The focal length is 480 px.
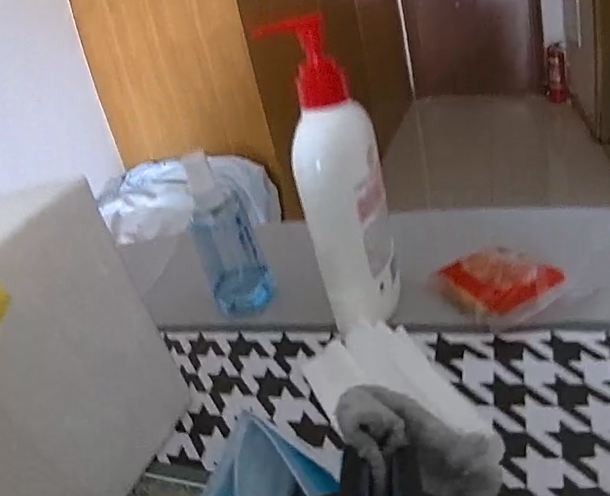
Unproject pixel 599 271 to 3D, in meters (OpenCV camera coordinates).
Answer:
(0.212, 0.010, 0.302)

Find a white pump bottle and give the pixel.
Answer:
[346,193]

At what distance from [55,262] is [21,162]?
4.120 ft

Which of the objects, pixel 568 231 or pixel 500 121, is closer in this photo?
pixel 568 231

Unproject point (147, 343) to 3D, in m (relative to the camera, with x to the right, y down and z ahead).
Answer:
(-0.092, 0.052, 0.264)

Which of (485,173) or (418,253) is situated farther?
(485,173)

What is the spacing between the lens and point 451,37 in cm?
325.6

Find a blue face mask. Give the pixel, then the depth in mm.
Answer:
(245,491), 185 mm

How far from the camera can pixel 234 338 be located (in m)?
0.344

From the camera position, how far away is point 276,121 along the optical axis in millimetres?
1439

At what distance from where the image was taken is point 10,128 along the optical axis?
116.9 centimetres

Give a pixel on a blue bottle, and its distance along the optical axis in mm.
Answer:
(233,248), 347 mm

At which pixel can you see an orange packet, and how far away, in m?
(499, 283), 0.284 m

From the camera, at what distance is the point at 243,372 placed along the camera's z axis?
12.20 inches

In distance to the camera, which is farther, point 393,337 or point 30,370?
point 393,337

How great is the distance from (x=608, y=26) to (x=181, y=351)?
2.578 m

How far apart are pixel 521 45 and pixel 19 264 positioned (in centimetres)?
369.4

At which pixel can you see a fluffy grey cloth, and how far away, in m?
(441, 436), 0.113 m

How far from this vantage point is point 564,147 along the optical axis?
7.675 feet

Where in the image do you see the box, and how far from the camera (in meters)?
(64, 350), 0.214 meters

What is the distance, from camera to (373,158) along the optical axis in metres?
0.273

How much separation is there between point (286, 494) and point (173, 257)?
0.334 meters

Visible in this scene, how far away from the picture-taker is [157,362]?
0.888ft
